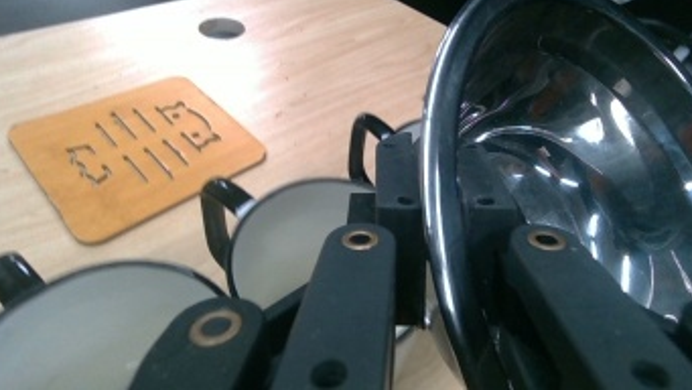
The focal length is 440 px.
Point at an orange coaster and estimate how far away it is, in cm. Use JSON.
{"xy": [120, 155], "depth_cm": 32.6}
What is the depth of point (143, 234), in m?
0.284
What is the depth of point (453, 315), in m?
0.072
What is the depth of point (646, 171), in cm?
18.2
